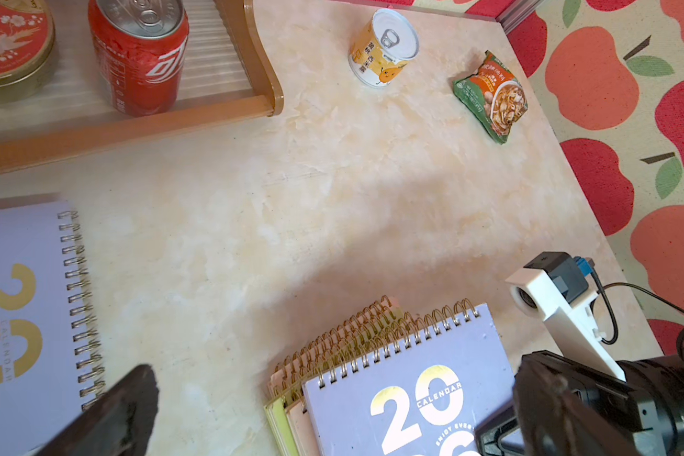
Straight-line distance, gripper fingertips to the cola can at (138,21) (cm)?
Around 24.1 centimetres, I'd say.
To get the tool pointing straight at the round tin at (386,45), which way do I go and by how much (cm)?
Roughly 7.1 centimetres right and 3.0 centimetres up.
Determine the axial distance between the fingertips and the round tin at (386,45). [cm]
About 40.1 centimetres.
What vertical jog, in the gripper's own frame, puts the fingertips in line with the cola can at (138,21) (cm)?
It's 7.0 centimetres up.
